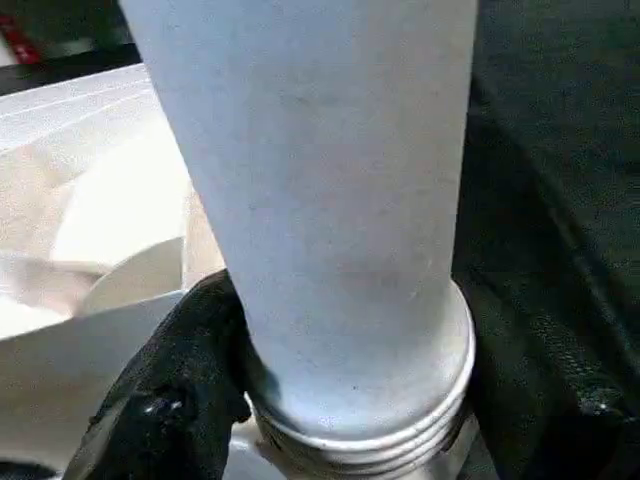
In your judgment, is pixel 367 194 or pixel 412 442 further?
pixel 412 442

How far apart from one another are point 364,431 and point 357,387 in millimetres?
10

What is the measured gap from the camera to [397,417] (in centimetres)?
7.7

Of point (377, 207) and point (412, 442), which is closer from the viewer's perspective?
point (377, 207)

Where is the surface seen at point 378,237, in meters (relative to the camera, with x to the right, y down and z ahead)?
(0.009, -0.001, 0.058)

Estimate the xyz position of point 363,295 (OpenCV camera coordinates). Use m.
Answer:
(0.007, 0.008, 0.064)

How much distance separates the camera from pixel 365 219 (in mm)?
56

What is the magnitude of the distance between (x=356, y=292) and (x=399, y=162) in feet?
0.072

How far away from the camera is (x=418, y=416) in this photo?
78mm

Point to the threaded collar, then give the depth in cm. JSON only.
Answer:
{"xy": [371, 443], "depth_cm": 7.7}

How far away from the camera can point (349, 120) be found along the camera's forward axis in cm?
4.8

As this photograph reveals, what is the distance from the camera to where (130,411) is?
0.196ft

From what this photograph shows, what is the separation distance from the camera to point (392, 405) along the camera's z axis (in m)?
0.076

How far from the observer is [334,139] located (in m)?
0.050

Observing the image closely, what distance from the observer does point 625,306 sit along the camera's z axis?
0.520 feet

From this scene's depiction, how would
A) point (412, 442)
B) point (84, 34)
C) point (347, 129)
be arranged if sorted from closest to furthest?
point (347, 129)
point (412, 442)
point (84, 34)

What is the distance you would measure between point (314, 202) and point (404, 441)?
0.054m
